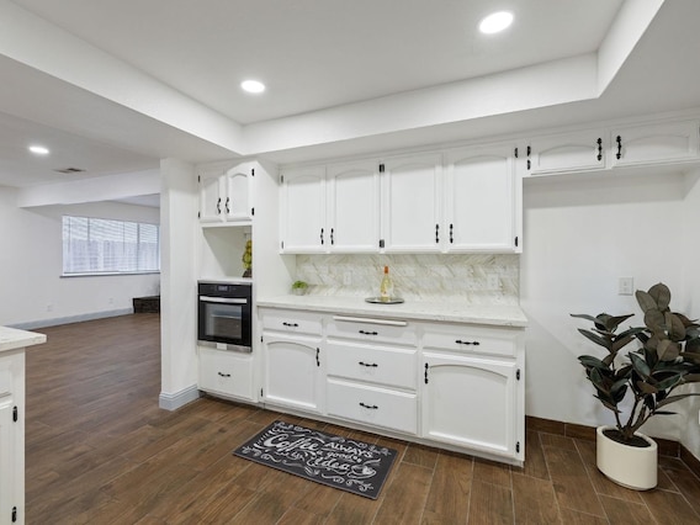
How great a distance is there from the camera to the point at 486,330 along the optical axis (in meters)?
2.28

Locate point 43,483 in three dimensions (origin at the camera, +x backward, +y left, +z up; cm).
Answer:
(-198, 181, -130)

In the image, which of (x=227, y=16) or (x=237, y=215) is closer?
(x=227, y=16)

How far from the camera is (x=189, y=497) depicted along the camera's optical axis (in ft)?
6.29

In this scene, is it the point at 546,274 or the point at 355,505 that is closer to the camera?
the point at 355,505

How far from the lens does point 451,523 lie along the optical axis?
179 cm

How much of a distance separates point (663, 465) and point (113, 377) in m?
4.83

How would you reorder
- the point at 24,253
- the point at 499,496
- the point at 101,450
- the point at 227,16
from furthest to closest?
the point at 24,253
the point at 101,450
the point at 499,496
the point at 227,16

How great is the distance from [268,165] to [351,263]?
118 cm

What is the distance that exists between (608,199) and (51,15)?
3499mm

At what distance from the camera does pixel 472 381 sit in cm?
232

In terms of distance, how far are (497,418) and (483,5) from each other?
7.49 ft

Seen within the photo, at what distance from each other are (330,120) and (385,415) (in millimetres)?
2228

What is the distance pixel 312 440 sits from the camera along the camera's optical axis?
8.24ft

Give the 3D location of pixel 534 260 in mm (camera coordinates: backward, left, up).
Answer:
(-2750, -1411, 15)

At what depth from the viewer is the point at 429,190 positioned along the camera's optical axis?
2.75 m

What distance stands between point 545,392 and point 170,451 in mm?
2762

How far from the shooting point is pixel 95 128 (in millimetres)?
2324

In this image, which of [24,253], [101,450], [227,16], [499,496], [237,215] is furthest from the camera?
[24,253]

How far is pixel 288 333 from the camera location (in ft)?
9.48

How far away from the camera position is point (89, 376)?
149 inches

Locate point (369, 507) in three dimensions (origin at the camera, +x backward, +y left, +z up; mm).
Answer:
(-1875, -99, -1308)
